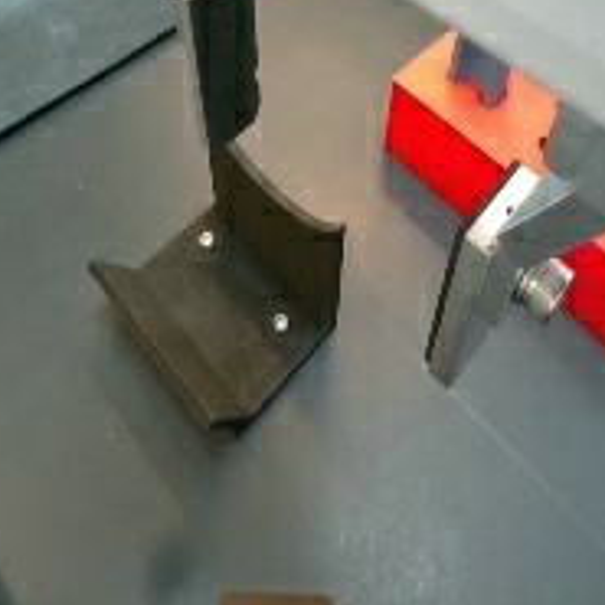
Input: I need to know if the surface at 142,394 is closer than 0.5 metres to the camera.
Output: Yes
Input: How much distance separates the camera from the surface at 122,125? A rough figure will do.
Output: About 44 centimetres
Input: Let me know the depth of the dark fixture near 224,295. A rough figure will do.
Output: About 35 centimetres
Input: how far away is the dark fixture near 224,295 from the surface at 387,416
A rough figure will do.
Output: About 12 centimetres
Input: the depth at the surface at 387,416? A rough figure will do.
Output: About 32 centimetres
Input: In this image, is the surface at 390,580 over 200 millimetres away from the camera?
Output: Yes
